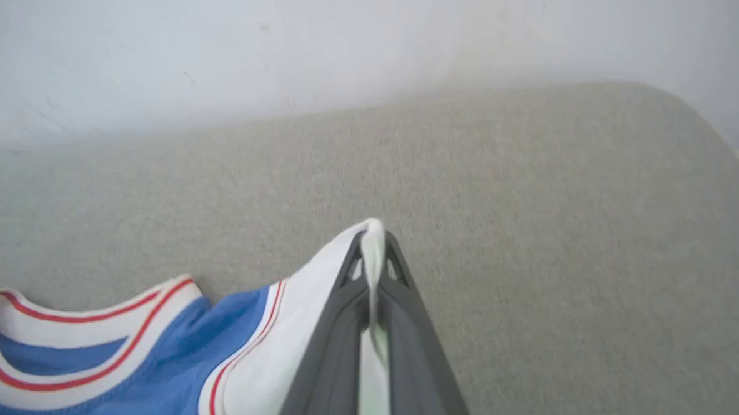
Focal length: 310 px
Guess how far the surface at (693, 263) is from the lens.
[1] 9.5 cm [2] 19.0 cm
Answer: [2] 19.0 cm
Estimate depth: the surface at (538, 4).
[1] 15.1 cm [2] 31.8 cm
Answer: [2] 31.8 cm
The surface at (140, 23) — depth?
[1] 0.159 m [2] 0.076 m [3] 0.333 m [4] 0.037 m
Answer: [3] 0.333 m
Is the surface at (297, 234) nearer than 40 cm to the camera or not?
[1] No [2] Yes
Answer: [2] Yes
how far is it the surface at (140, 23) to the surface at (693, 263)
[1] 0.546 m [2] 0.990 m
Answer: [1] 0.546 m
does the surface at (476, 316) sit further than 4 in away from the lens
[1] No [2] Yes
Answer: [2] Yes
